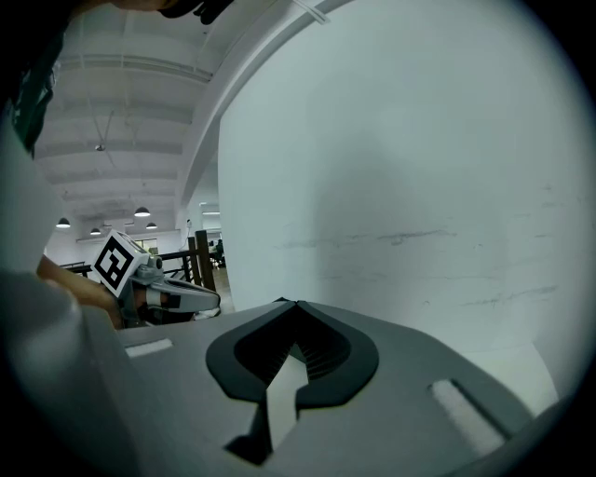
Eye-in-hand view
For the spot at 412,230 versus the spot at 196,252, closer to the camera is the spot at 412,230.
The distance between the lens and the spot at 399,306 is 26.2 centimetres.
The distance between the camera and the spot at 204,193 comes out to 381.8 centimetres.
The spot at 349,266 appears at a camera distance of 34.0 centimetres.
The spot at 204,193 and the spot at 399,306 sit about 498.4 centimetres from each other.
A string stretched from the spot at 412,230 to the spot at 349,266 would measure 16.8 centimetres.
